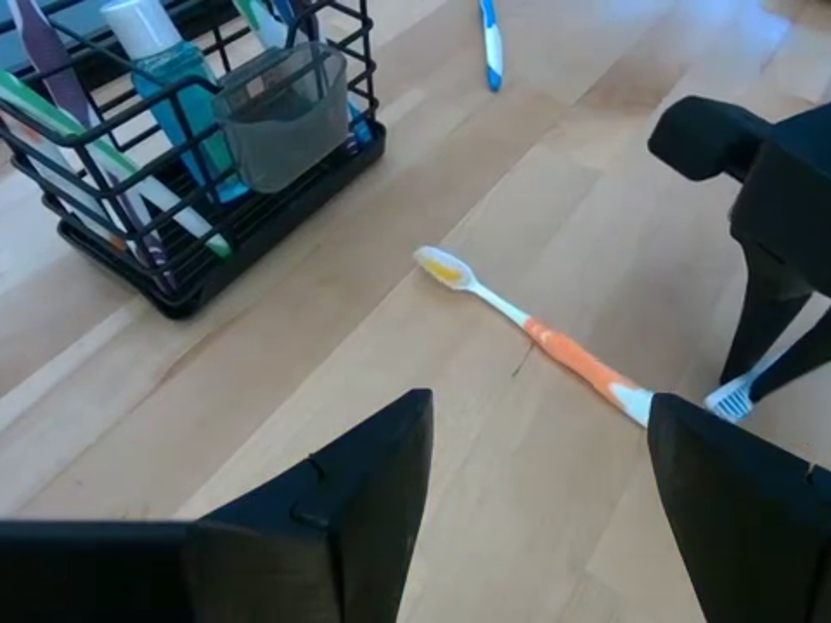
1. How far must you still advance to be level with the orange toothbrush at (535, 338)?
15.6 centimeters
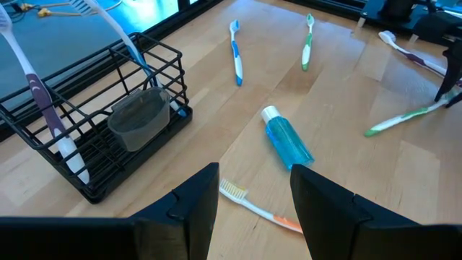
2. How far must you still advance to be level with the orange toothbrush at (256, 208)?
10.8 centimeters
